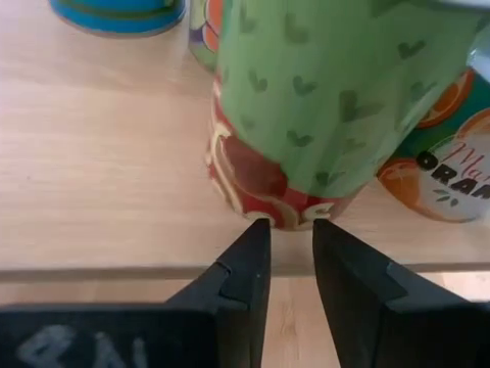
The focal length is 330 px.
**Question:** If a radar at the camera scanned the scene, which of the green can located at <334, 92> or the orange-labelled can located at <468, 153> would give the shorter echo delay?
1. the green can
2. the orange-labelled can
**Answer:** 1. the green can

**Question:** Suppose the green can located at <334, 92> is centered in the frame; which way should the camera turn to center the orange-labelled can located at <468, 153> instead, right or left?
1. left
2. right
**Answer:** 2. right

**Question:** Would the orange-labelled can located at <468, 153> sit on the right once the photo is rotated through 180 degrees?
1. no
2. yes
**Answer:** 1. no

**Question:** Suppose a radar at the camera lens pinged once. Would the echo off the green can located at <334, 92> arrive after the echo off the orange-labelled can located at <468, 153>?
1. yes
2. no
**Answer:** 2. no

